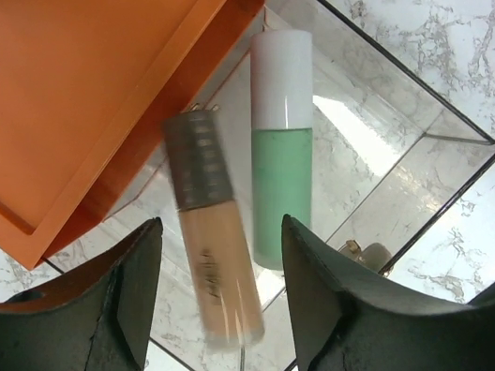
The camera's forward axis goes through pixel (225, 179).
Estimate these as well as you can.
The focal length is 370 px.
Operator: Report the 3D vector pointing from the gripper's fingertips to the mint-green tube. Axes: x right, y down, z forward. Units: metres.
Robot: [0.028, -0.032, 0.027]
